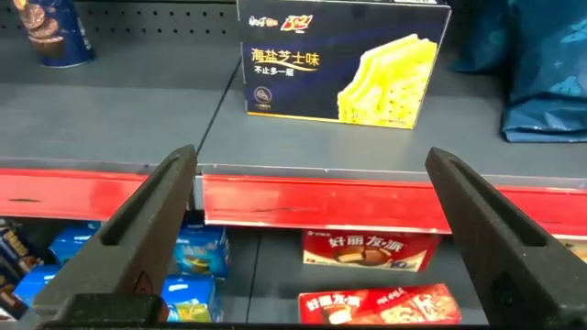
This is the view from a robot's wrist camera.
Between the surface at (x=393, y=262) and the surface at (x=502, y=45), which is at greater depth? Reply in plain English.
The surface at (x=393, y=262), by depth.
Between the surface at (x=363, y=164) and the surface at (x=308, y=263), which is at greater depth? Reply in plain English.
The surface at (x=308, y=263), by depth.
Is the surface at (x=315, y=301) more distant from the camera than 22 cm?
Yes
Report the point-to-point distance between the surface at (x=502, y=45) and the surface at (x=363, y=164). Use cm. Reply in plain English.
roughly 25.2 cm
Could you estimate how far the surface at (x=155, y=50) is from the camera (cm)? Reply in plain English.
Its depth is about 43.6 cm.
How far is the surface at (x=393, y=262) away from the surface at (x=308, y=263) (cm)? Reply in plain English.
Looks like 17.2 cm.
How far is the surface at (x=421, y=292) from me, looking through this camera (cm)? Reply in plain English.
Close to 48.1 cm.
